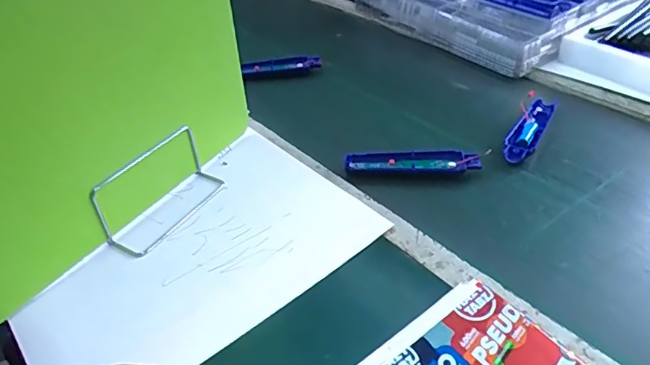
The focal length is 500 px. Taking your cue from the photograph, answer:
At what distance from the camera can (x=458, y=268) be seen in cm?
51.5

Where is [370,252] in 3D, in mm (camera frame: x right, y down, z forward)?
(49, 76, 540)

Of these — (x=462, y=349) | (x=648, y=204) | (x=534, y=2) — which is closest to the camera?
(x=462, y=349)

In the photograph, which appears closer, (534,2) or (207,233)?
(207,233)

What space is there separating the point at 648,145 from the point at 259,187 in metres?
0.535

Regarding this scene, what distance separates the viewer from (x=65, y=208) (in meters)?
0.496

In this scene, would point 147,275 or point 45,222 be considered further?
point 147,275

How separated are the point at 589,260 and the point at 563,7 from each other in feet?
1.742

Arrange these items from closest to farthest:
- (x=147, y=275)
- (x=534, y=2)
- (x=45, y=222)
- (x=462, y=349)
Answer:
(x=462, y=349) → (x=45, y=222) → (x=147, y=275) → (x=534, y=2)

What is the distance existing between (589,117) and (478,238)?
0.319 meters

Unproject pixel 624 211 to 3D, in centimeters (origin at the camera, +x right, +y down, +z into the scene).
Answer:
(34.9, 3.4, 58.1)

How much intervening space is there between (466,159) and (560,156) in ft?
0.442

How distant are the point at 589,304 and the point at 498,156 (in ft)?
0.734

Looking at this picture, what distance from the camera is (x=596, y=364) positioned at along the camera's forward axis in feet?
1.400

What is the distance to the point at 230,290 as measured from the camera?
0.527 metres

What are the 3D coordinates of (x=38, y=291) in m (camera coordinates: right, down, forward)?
(-0.294, 0.112, 0.512)

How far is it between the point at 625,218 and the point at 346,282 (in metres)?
0.336

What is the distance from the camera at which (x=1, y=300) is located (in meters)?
0.484

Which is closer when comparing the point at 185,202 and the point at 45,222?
the point at 45,222

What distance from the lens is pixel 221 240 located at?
1.861 feet

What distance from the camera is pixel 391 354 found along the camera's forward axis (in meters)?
0.439

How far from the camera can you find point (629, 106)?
2.467 ft

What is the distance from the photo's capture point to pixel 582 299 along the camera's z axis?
496mm
